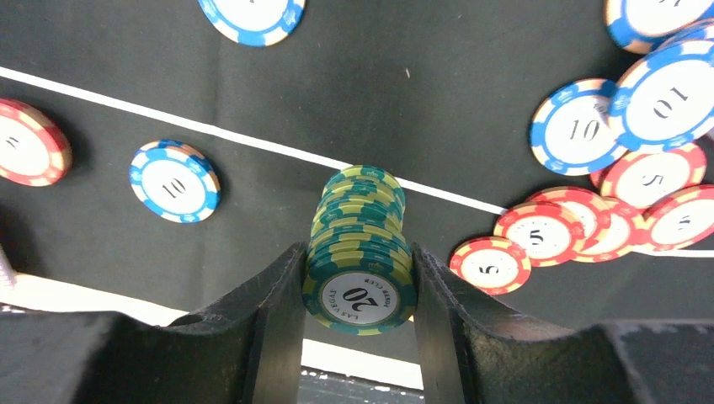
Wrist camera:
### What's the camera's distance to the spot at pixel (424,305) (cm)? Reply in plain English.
In this image, the depth of the spot at pixel (424,305) is roughly 8.5cm.

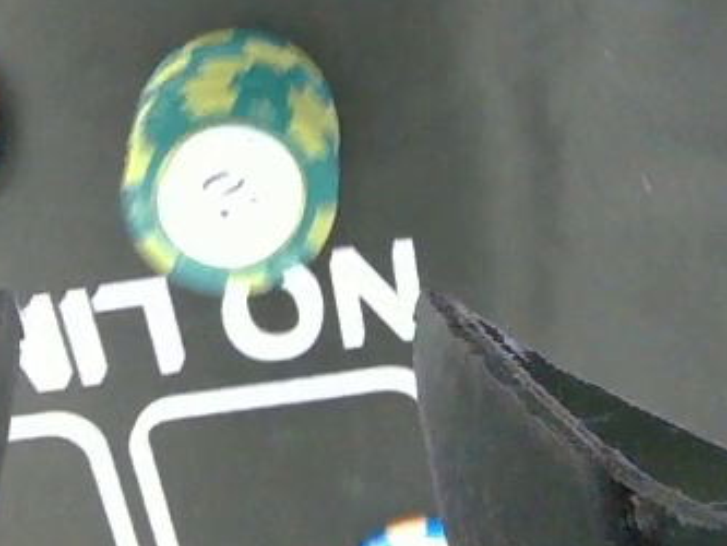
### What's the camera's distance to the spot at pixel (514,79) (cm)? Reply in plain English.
In this image, the depth of the spot at pixel (514,79) is roughly 19.3cm.

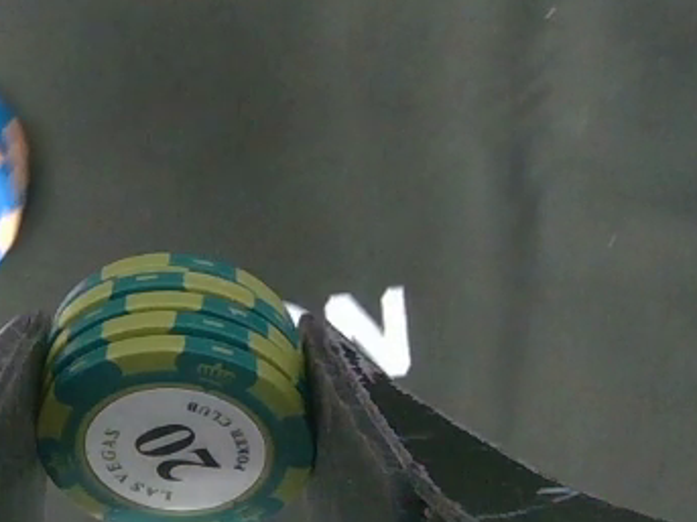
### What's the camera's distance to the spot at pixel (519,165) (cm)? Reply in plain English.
In this image, the depth of the spot at pixel (519,165) is roughly 20.3cm.

